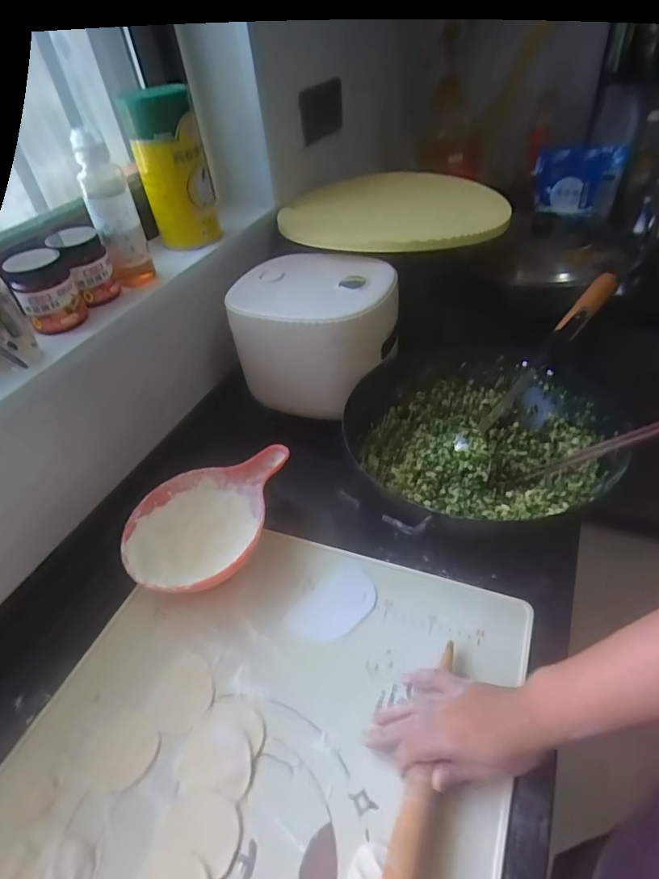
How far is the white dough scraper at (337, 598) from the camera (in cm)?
55.7
